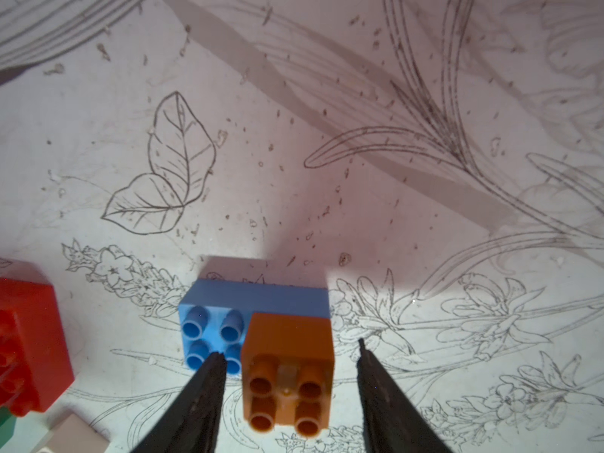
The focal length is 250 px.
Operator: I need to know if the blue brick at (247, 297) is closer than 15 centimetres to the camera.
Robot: yes
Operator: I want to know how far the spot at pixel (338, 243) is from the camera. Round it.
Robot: ~11 centimetres
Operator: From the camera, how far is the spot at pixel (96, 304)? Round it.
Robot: ~13 centimetres
